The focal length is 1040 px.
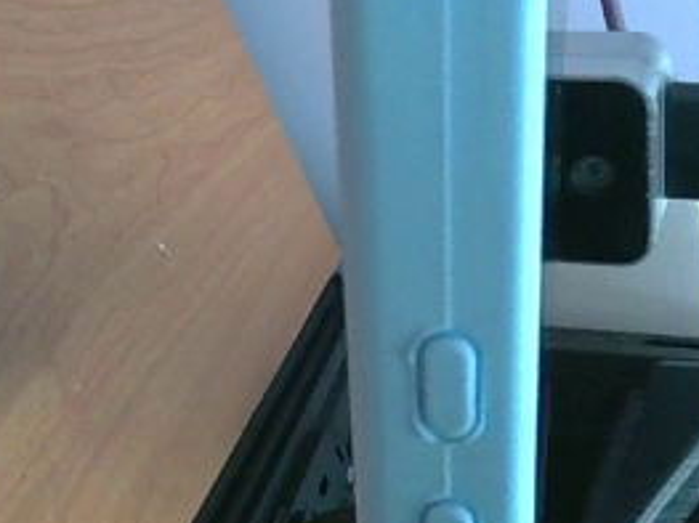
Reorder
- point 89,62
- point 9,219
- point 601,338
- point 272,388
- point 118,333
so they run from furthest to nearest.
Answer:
point 272,388
point 89,62
point 118,333
point 9,219
point 601,338

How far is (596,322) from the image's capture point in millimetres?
233

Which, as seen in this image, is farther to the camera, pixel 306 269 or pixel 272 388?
pixel 306 269

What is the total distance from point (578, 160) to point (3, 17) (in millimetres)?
296

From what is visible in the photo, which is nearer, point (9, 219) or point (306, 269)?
point (9, 219)

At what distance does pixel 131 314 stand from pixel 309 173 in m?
0.312

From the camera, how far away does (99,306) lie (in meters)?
0.418

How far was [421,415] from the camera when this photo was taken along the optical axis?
0.069 metres

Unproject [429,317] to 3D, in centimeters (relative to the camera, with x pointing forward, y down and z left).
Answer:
(6.7, 0.4, -0.5)

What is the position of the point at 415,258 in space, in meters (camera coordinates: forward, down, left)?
(0.066, 0.000, -0.004)

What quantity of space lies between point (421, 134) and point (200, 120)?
51.4 cm

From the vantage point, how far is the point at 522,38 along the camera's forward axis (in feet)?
0.205

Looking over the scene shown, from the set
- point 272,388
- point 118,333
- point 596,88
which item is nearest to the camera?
point 596,88

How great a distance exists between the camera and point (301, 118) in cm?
72.0

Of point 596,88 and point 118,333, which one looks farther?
point 118,333

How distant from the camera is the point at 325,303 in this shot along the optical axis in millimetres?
657

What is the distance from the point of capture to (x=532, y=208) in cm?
6.6

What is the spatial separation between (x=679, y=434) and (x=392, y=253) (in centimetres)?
13.0

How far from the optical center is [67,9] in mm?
474

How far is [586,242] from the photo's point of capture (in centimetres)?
21.1

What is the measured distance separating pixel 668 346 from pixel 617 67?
2.45 inches

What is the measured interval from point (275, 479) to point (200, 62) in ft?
0.793

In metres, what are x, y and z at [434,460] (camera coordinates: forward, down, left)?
(0.070, 0.014, -0.006)
